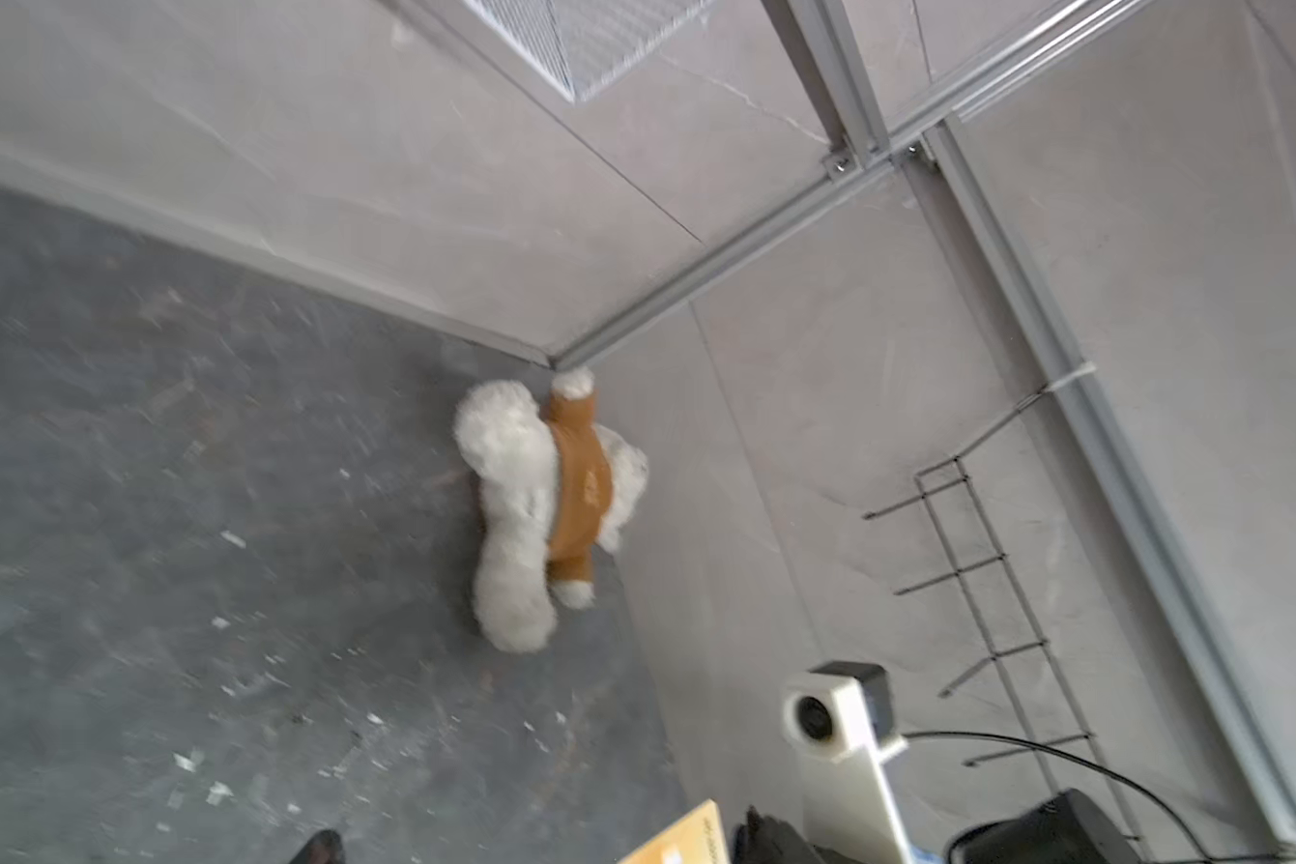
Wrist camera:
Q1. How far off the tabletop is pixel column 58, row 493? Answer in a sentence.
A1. Its height is 0.0 centimetres.

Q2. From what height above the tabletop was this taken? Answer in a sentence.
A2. It's 38.8 centimetres up.

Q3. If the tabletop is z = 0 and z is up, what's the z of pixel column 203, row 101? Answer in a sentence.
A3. It's 7.5 centimetres up.

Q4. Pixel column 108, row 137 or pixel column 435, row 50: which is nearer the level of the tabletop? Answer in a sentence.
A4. Pixel column 108, row 137 is lower.

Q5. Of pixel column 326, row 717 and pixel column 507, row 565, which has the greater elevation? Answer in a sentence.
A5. Pixel column 507, row 565 is higher.

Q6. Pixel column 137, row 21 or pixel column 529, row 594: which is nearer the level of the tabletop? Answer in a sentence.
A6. Pixel column 529, row 594 is lower.

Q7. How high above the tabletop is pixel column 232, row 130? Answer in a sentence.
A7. It's 6.5 centimetres up.

